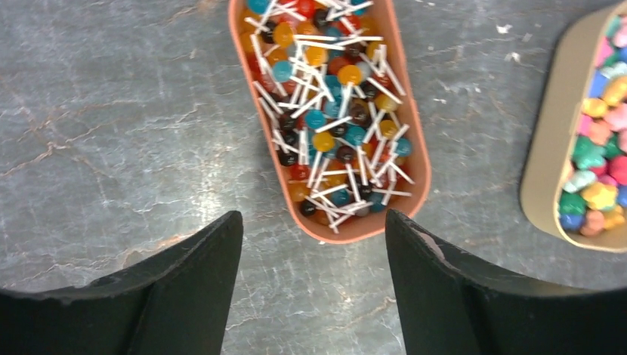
Input: Point x=338, y=29 is how far from the camera? In centimeters, please. Answer in a sentence.
Output: Seen from the camera, point x=338, y=29 lies at a depth of 22.5 cm.
Input: So is point x=444, y=108 further from the camera than 20 cm, would you say? Write 1 for yes and 0 for no.
Output: 1
Input: Checking: how far is point x=35, y=25 from my camera right now? In centimeters, please. Answer in a sentence.
Output: The depth at point x=35, y=25 is 22.0 cm.
Input: Report the depth value at point x=332, y=163. In centimeters, please. Answer in a sentence.
Output: The photo places point x=332, y=163 at a depth of 24.1 cm.
Input: How far back from the lens is point x=105, y=229? In centimeters, please. Answer in a sentence.
Output: The z-distance from the camera to point x=105, y=229 is 24.7 cm.
